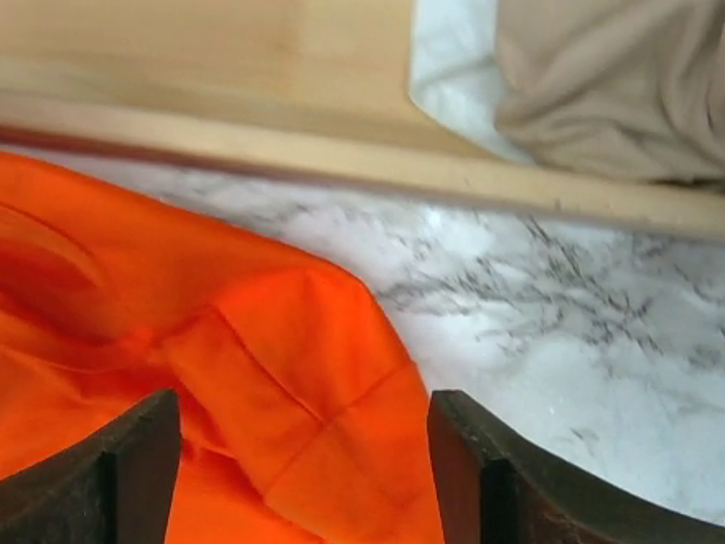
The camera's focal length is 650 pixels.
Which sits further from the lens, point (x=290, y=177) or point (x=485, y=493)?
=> point (x=290, y=177)
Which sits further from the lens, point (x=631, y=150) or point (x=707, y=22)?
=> point (x=631, y=150)
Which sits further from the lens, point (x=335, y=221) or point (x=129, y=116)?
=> point (x=335, y=221)
